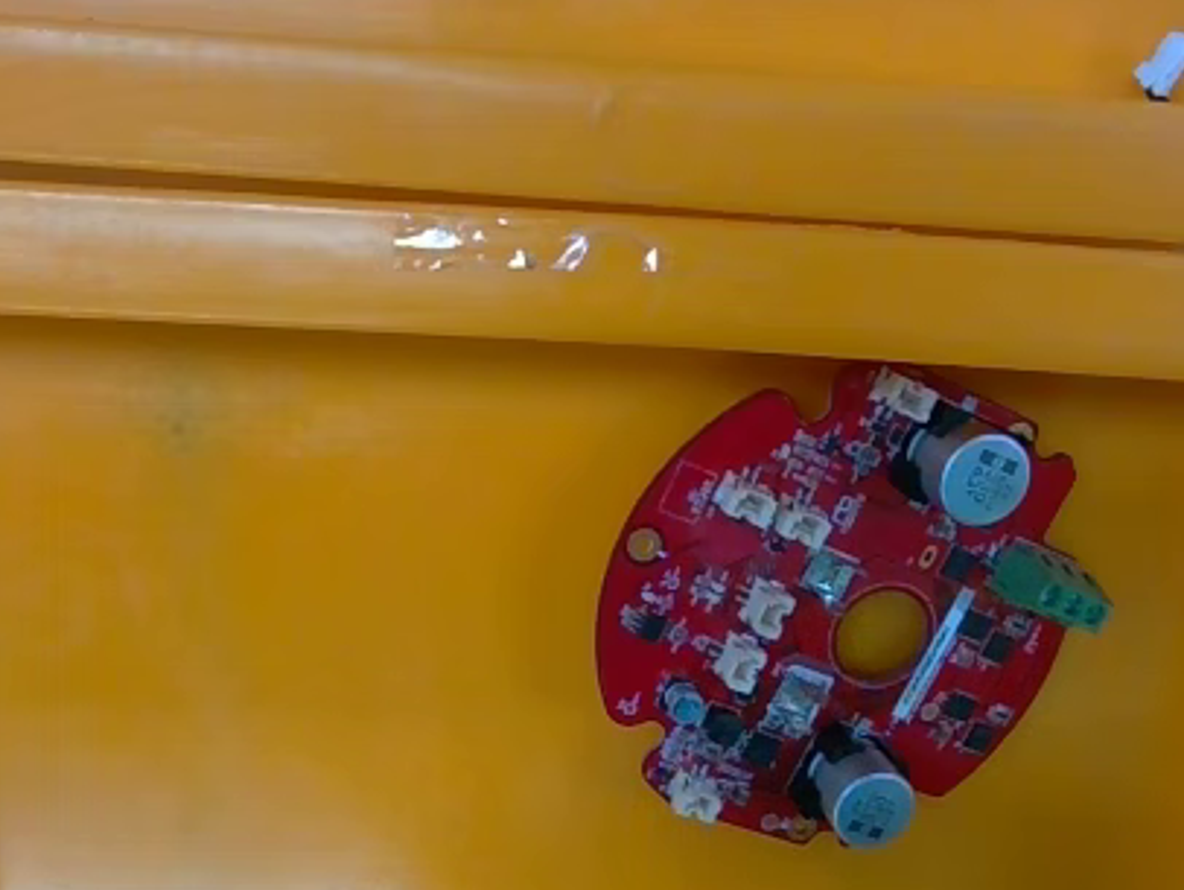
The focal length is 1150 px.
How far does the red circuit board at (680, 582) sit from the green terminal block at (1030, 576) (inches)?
That's roughly 2.4 inches.
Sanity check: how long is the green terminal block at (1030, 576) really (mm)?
I make the green terminal block at (1030, 576) about 21 millimeters.
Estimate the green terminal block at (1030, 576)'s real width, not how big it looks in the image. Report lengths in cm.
About 1.1 centimeters, judging by the image.
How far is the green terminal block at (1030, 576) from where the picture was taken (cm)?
The depth is 20.1 centimeters.
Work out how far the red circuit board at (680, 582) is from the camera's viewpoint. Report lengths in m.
The depth is 0.199 meters.
